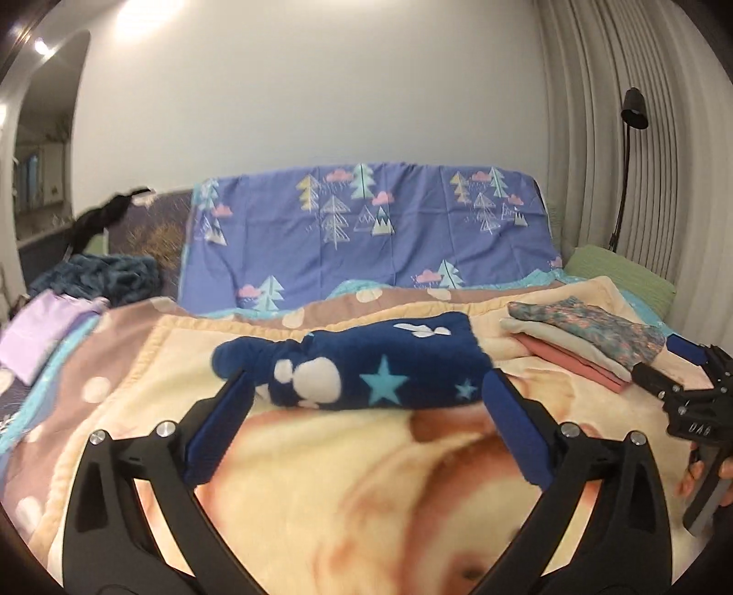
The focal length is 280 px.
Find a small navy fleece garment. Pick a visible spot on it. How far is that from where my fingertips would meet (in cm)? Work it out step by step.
Where the fingertips would meet: pixel (366, 362), depth ≈ 13.1 cm
Small navy fleece garment: pixel (403, 362), depth ≈ 29.7 cm
Ahead = object depth - fingertip depth = 29.7 - 13.1 = 16.6 cm
Right of the fingertips ≈ 4.0 cm
Down from the fingertips ≈ 4.5 cm
Total distance = √(ahead² + right² + down²) = √(16.6² + 4.0² + 4.5²) = 17.7 cm
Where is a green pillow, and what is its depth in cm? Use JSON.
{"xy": [589, 261], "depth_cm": 90.7}
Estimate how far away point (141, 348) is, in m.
0.415
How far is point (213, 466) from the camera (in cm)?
6.6
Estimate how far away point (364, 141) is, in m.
1.010
